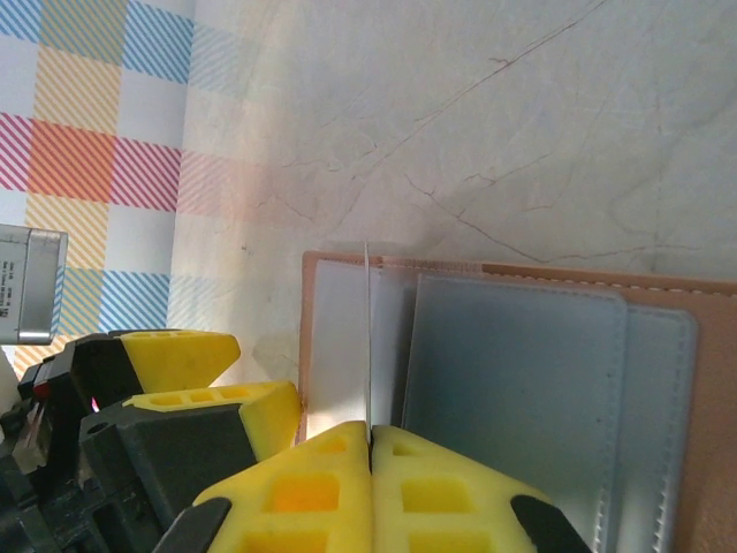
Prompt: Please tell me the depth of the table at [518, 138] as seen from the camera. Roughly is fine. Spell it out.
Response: Four inches

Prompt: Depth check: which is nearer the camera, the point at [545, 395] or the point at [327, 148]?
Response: The point at [545, 395]

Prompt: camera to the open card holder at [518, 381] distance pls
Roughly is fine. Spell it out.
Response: Four inches

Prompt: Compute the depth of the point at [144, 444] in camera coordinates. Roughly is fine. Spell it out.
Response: Five inches

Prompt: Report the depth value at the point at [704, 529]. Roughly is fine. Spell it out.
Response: Three inches

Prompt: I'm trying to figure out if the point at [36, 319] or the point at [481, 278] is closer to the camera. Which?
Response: The point at [481, 278]

